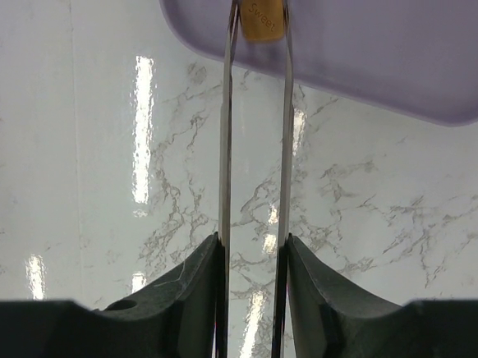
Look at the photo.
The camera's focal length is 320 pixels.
how much further does the gripper need to advance to be level with the lilac tray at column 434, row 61
11.3 centimetres.
is the lilac tray on the gripper's right side
Yes.
